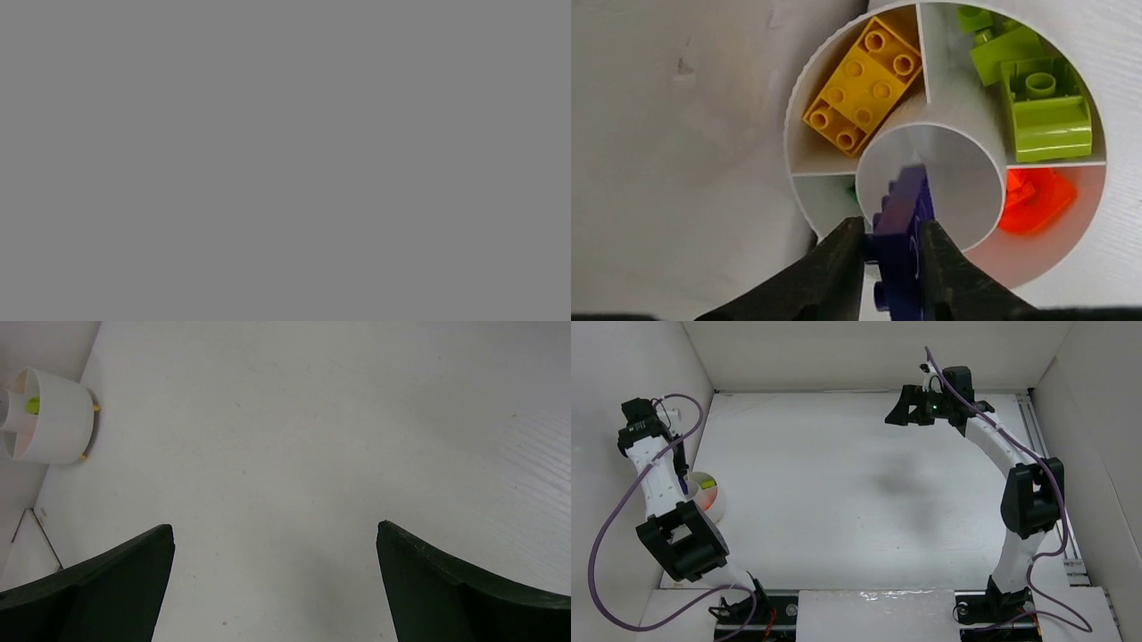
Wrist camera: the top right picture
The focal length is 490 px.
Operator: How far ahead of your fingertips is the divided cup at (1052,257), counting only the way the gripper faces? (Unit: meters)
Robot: 0.033 m.
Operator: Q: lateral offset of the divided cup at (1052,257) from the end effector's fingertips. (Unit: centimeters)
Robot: Right 7.5 cm.
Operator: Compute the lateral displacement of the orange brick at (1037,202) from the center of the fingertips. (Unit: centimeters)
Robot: Right 7.7 cm.
